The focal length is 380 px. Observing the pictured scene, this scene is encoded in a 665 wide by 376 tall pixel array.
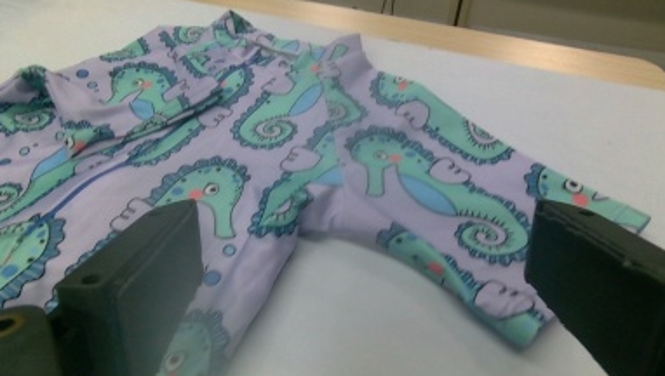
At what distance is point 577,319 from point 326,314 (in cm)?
11.1

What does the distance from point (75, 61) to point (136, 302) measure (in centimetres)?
35.7

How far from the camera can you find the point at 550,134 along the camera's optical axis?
0.254m

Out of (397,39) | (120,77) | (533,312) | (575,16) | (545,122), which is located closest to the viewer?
(533,312)

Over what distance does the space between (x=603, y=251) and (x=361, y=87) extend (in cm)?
24.4

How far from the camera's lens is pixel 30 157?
24.5 cm

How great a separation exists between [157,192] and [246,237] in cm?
6.4

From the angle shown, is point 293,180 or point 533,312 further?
point 293,180

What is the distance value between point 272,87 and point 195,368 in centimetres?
20.1

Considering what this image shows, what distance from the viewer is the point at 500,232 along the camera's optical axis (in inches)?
7.76

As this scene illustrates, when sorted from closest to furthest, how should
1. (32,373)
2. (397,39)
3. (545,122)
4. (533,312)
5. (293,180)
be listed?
(32,373), (533,312), (293,180), (545,122), (397,39)

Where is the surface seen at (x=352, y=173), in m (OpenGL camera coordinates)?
(0.012, 0.009, -0.220)

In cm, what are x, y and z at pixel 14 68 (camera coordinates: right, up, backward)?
(-27.9, 10.5, -32.9)

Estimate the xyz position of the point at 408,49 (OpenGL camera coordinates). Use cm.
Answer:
(6.8, 12.5, -34.2)

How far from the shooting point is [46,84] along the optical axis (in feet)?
0.864

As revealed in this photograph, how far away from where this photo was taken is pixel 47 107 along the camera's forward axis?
0.288m

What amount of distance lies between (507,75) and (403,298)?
22.5cm

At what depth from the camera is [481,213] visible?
0.204 metres

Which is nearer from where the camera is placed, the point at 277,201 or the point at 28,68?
the point at 277,201

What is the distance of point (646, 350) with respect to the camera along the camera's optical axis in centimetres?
6.1

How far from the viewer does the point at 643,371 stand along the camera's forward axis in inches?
2.43

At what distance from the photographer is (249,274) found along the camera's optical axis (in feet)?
0.547

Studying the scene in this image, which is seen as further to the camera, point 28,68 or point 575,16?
point 575,16
